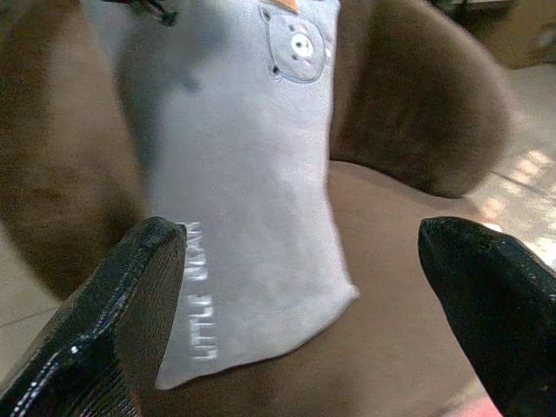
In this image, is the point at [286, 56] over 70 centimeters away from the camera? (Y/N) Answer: N
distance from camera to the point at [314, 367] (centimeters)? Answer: 43.0 centimeters
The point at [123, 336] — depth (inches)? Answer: 2.4 inches
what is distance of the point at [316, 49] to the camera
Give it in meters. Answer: 0.367 meters
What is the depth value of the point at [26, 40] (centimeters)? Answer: 41.0 centimeters
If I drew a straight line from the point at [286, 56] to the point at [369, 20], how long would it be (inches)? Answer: 16.1 inches
